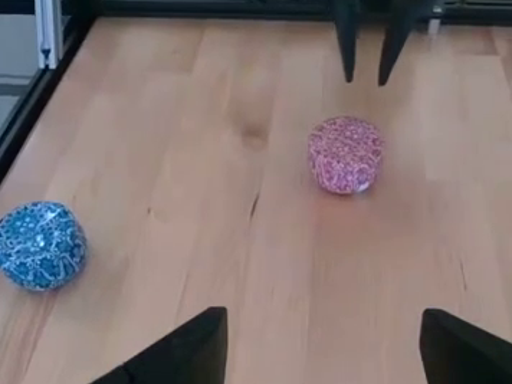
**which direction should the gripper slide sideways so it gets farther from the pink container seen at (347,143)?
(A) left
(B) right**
(A)

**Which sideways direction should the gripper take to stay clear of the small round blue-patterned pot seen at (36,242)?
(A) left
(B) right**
(B)

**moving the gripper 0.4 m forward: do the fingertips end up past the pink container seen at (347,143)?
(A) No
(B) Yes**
(B)

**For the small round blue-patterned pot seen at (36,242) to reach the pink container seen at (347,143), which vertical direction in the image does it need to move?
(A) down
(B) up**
(B)

